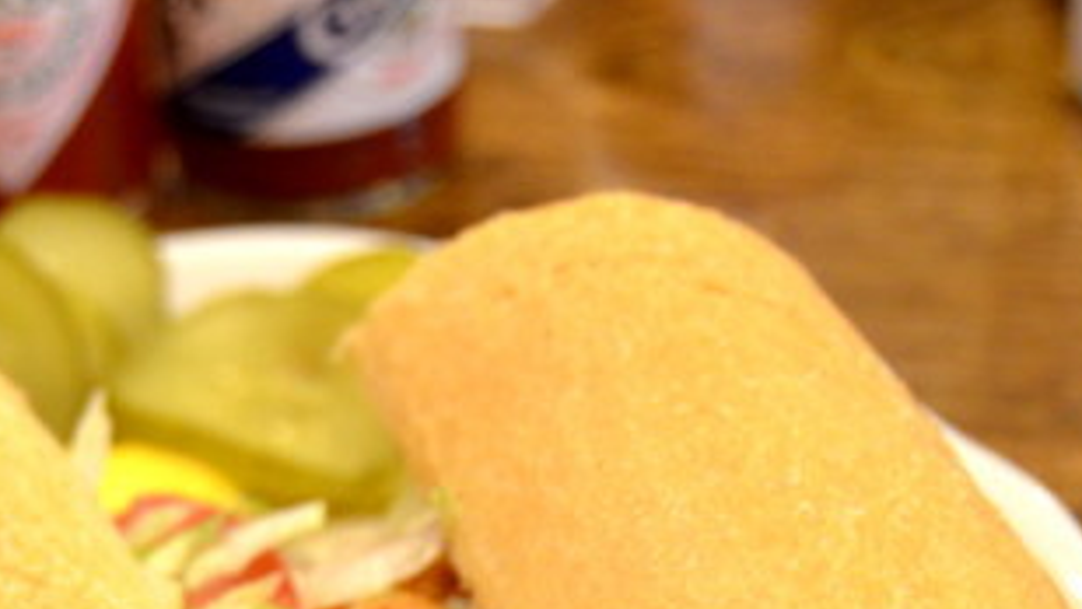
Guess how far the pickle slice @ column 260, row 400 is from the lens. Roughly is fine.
0.53 m.

